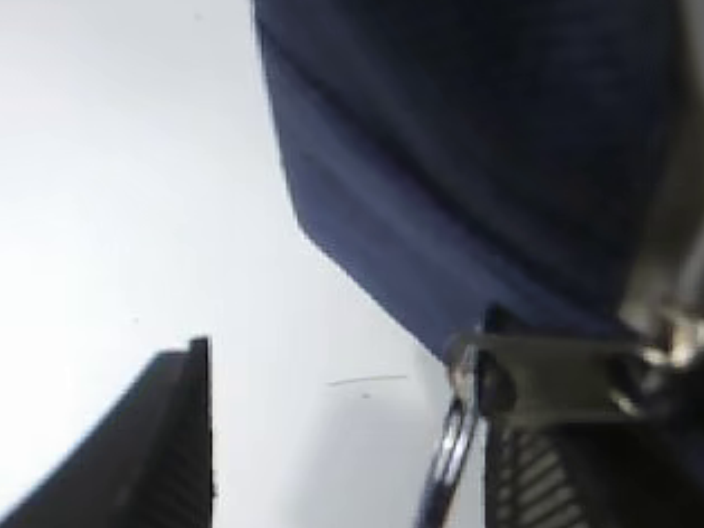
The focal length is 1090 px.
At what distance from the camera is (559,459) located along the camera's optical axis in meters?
0.094

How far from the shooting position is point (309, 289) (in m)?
0.204

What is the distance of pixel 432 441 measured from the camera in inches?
7.58

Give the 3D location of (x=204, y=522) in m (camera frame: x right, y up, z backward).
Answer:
(-0.015, -0.027, -0.118)

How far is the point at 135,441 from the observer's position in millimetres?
95

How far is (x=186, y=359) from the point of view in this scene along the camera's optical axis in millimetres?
112

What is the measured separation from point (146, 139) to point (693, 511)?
0.154 m

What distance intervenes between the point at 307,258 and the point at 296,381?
0.023 metres

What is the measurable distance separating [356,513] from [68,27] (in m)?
0.115

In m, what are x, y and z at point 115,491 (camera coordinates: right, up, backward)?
(-0.019, -0.018, -0.088)

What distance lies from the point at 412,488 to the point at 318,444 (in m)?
0.018

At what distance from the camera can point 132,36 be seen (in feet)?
0.740

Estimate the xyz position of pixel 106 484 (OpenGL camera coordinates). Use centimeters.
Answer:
(-1.9, -1.7, -8.9)

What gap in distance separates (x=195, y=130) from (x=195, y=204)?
0.052 ft

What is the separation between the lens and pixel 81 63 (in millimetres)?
224

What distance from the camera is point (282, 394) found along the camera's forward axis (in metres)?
0.198

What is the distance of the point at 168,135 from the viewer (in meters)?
0.217
